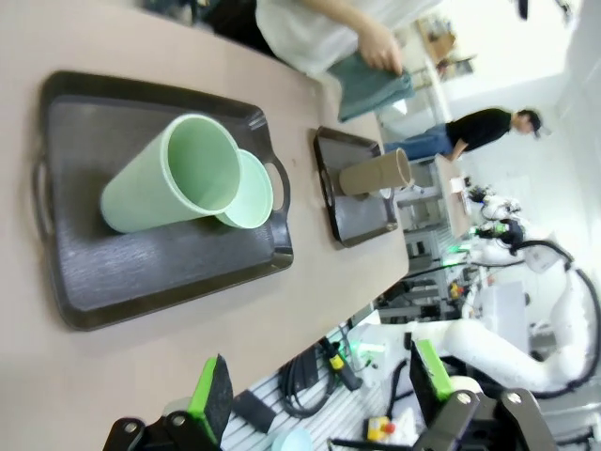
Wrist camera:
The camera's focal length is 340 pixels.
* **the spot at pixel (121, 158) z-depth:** 1.2 feet
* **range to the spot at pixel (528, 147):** 12.2 feet
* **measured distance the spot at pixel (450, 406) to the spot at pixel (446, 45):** 15.1 feet
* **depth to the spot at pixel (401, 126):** 12.2 feet
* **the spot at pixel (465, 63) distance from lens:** 11.4 feet
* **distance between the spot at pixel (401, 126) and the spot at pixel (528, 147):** 6.0 feet
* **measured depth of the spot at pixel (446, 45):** 11.8 feet
